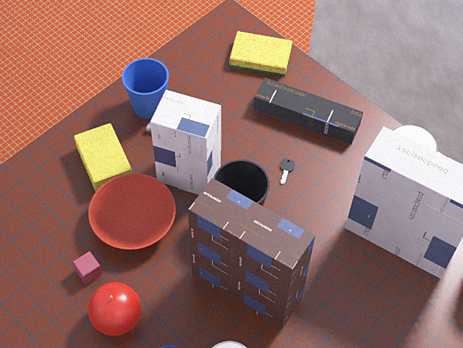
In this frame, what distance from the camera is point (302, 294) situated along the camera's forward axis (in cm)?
120.3

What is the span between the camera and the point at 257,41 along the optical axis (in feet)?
4.750

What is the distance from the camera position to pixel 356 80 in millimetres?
1929

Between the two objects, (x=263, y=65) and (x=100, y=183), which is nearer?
(x=100, y=183)

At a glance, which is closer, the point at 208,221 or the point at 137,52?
the point at 208,221

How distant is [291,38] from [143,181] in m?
1.160

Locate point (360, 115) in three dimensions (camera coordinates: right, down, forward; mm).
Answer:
(213, -96, 1351)

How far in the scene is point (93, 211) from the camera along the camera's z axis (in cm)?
126.0

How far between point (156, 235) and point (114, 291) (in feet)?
0.453

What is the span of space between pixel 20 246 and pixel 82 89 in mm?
1032

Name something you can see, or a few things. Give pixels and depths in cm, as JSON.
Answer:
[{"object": "box", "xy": [409, 201], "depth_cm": 112.9}, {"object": "bowl", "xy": [132, 211], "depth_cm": 128.8}]

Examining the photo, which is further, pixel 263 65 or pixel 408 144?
pixel 263 65

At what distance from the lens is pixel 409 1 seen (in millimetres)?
1630

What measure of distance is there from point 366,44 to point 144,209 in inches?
30.17

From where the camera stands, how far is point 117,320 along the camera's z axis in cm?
113.3

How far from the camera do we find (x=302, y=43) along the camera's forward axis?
2.326 meters

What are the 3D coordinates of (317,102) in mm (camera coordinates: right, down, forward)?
(144, -119, 1364)

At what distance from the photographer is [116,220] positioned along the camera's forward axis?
127.8cm
